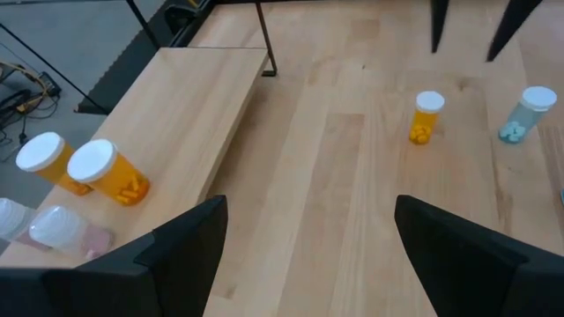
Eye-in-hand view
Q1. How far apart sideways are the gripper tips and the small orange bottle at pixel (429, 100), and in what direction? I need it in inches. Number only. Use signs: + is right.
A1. 5.3

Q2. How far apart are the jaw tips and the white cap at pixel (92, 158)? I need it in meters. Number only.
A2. 0.240

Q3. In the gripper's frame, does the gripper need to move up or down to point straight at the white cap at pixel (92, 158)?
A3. down

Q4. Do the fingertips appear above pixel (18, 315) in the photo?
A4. yes

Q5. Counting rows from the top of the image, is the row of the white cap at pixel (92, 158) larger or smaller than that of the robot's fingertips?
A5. smaller

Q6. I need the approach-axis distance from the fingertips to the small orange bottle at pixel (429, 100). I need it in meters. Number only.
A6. 0.193

